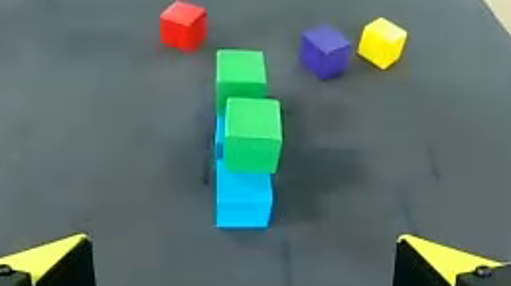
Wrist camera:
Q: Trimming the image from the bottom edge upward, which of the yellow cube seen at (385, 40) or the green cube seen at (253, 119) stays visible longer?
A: The yellow cube.
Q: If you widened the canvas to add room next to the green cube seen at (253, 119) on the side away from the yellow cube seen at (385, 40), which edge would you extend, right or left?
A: Left.
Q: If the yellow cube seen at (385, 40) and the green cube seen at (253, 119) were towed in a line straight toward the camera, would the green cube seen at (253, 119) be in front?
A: Yes.
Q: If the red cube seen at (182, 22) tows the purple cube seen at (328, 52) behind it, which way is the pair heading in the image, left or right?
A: Left.
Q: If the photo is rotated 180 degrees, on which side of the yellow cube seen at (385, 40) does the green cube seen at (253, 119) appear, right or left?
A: Right.
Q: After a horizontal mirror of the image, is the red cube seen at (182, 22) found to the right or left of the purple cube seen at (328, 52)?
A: Right.
